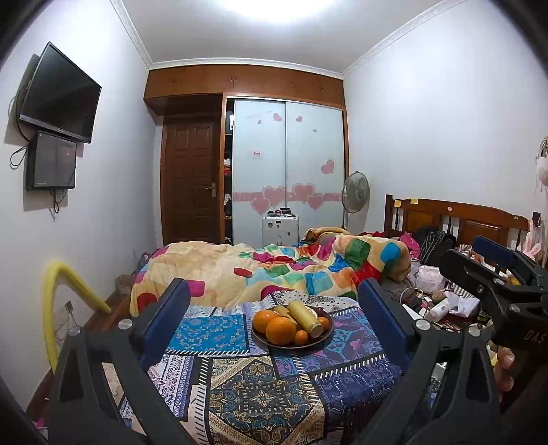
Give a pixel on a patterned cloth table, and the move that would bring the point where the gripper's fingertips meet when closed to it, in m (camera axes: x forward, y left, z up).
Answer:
[253,393], offset (0.130, 0.035, -0.252)

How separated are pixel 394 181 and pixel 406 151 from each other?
1.047 feet

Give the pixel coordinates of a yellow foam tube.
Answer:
(49, 308)

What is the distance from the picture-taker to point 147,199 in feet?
7.829

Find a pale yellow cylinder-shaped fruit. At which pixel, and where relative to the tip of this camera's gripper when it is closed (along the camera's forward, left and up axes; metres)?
(304,314), offset (0.296, -0.066, -0.171)

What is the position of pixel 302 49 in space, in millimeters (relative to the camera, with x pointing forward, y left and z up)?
(1784, -317, 1945)

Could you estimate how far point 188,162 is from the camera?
2.679 meters

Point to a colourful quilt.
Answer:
(274,270)

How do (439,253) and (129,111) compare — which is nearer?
(439,253)

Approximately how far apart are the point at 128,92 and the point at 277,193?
2.052 m

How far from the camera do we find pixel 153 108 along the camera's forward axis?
2.184 meters

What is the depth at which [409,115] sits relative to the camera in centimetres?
137.9

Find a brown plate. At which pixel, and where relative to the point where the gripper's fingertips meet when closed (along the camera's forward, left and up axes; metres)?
(318, 338), offset (0.267, -0.095, -0.220)

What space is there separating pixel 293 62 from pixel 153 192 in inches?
100.96

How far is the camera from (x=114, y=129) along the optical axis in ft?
4.443

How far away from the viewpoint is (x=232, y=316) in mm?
521

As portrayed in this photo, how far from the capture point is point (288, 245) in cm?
206.0

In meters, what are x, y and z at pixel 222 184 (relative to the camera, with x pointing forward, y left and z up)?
(2.228, 0.572, 0.397)

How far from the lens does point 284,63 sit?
2.108 metres

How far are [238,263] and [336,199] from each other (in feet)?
6.100

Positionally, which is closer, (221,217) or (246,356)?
(246,356)

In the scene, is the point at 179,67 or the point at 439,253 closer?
the point at 439,253
